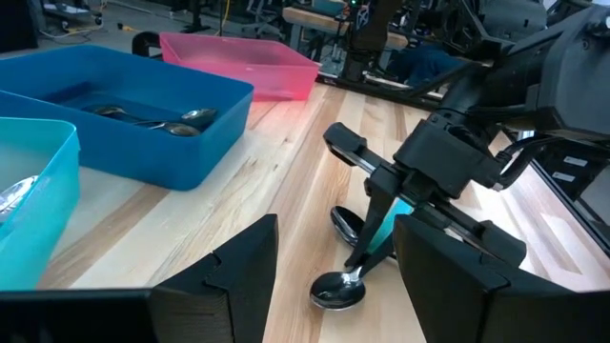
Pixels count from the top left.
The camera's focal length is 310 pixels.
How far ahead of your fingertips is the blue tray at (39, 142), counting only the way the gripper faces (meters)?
0.148
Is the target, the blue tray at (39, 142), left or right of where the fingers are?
left
